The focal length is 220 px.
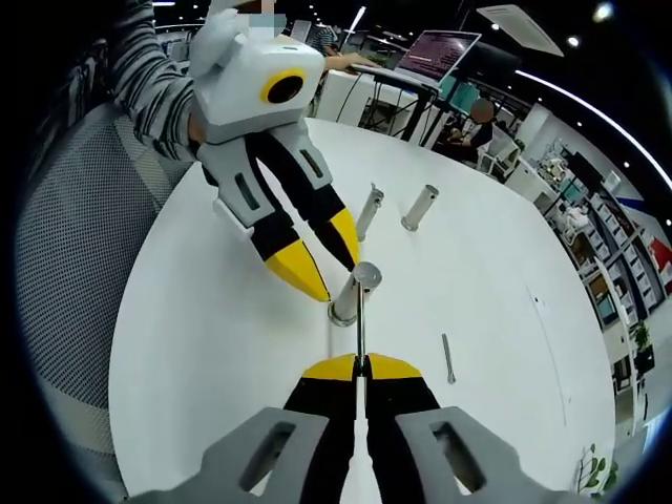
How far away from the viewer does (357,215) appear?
0.894 feet

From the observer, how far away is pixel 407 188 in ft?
1.182

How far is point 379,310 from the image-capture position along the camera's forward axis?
7.87 inches

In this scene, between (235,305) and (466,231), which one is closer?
(235,305)

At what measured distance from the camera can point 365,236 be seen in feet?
0.833

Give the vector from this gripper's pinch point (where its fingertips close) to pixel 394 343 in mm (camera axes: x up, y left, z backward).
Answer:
(-15, -35, -57)

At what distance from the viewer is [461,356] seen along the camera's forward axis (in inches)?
7.52

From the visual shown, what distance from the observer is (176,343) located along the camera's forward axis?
0.405 ft

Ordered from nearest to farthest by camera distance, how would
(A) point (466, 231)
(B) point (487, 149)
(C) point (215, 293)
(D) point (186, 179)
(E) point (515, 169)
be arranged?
(C) point (215, 293)
(D) point (186, 179)
(A) point (466, 231)
(B) point (487, 149)
(E) point (515, 169)

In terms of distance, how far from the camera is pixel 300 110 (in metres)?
0.128

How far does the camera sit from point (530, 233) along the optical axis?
0.482 metres

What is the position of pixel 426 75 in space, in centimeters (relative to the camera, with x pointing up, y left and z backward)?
(51.4, -21.8, -44.3)

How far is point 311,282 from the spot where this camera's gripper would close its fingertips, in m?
0.055

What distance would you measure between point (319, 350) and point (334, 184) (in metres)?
0.223

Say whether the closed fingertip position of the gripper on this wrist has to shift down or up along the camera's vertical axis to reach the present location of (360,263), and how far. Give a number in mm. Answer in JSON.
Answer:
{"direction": "up", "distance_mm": 58}

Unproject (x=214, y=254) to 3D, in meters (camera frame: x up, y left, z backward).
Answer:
(0.002, 0.126, -0.181)

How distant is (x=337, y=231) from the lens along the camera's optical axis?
15.3 centimetres

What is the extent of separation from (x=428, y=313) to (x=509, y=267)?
0.236 meters

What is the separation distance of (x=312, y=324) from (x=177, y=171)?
0.285 meters

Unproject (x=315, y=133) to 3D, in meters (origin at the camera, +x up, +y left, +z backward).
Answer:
(0.249, 0.069, -0.398)

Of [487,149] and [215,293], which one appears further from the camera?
[487,149]

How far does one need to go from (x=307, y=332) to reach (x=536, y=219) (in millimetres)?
872

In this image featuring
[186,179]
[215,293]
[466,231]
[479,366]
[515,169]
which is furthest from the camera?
[515,169]

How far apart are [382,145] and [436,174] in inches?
5.44

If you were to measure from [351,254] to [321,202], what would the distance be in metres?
0.043

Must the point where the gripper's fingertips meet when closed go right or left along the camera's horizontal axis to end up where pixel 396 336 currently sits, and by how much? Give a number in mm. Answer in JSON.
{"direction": "right", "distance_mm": 38}
